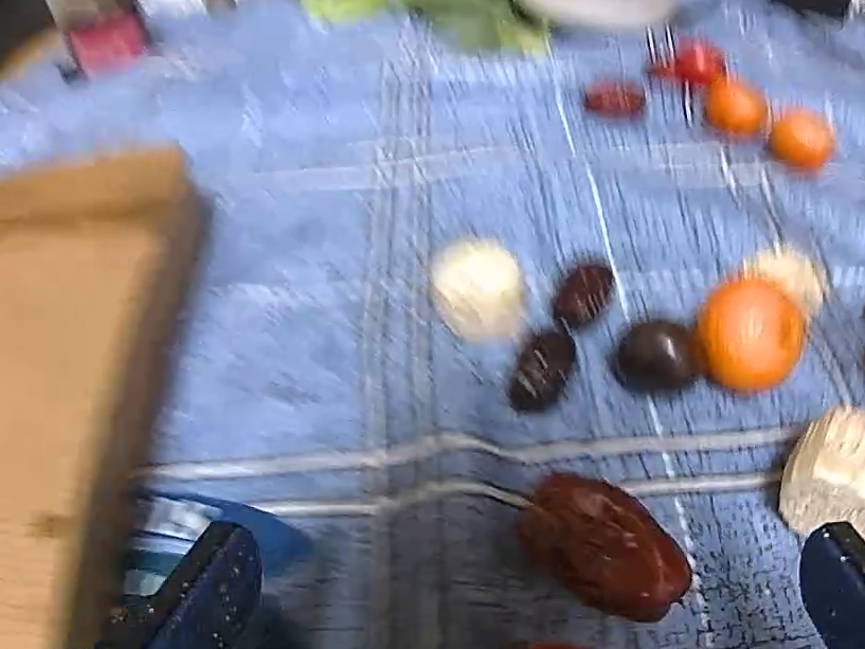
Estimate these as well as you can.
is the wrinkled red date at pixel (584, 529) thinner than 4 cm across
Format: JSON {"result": true}
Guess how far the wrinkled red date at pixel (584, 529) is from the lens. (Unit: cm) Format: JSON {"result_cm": 14.5}
